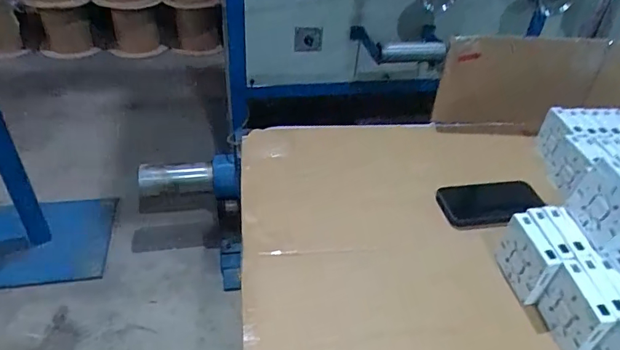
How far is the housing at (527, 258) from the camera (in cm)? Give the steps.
Edges: (524, 212), (531, 304)
Physical size parallel to the image plane: about 12.2 cm
Apparent size = sqrt((531 - 524)^2 + (304 - 212)^2) = 92 px
Focal length: about 460 px
Depth = focal length * physical size / apparent size = 460 * 12.2 / 92 = 61.0 cm
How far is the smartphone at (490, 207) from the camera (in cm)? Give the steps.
Edges: (440, 209), (542, 200)
Physical size parallel to the image plane: about 16.6 cm
Apparent size = sqrt((542 - 440)^2 + (209 - 200)^2) = 102 px
Depth = focal length * physical size / apparent size = 460 * 16.6 / 102 = 74.9 cm
